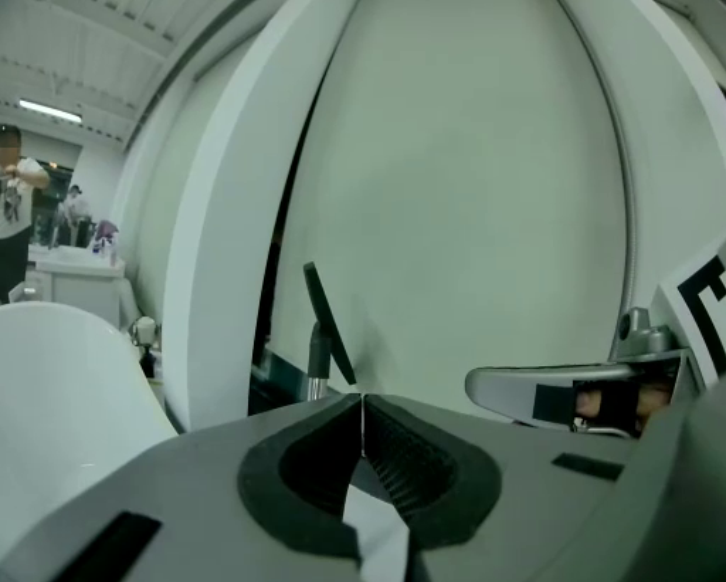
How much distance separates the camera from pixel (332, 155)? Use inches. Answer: 20.2 in
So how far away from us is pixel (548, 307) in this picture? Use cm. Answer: 29.8 cm
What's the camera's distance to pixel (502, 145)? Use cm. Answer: 33.2 cm
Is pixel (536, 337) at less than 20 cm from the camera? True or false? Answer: False
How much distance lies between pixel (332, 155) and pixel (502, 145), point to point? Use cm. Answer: 40.7 cm
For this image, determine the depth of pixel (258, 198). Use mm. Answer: 503 mm
